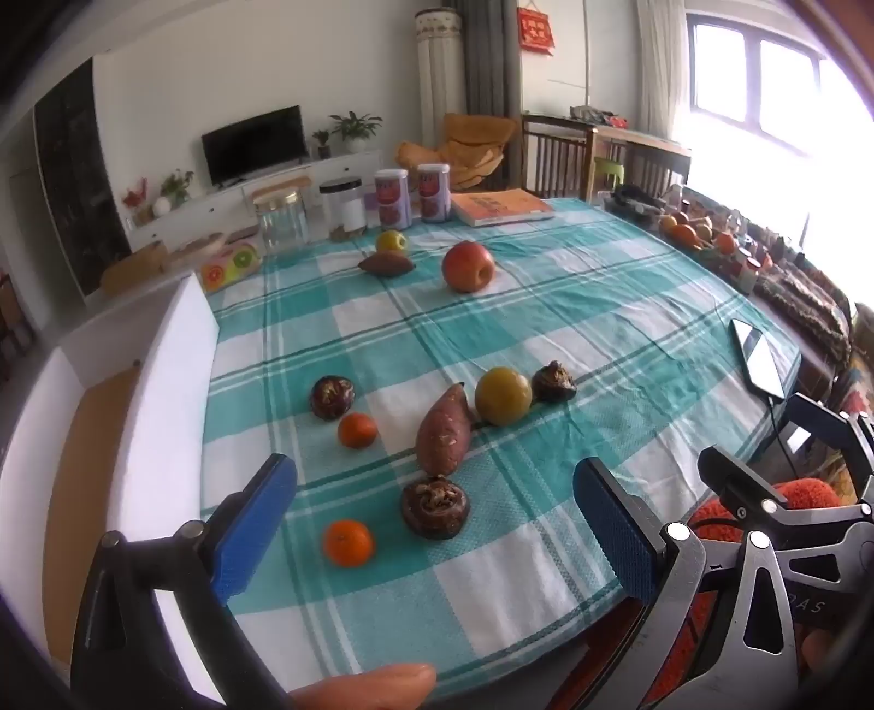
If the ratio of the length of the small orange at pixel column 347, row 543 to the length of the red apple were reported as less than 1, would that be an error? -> No
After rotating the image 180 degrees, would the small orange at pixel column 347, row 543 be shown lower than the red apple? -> No
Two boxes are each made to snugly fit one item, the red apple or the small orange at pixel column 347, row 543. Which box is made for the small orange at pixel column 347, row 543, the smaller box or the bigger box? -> The smaller box
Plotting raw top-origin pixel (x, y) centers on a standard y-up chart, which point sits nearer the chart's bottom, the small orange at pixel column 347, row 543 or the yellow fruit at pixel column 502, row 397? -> The yellow fruit
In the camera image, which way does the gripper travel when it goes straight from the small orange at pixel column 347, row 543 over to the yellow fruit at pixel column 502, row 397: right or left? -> Right
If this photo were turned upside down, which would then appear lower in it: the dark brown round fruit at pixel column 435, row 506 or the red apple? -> The red apple
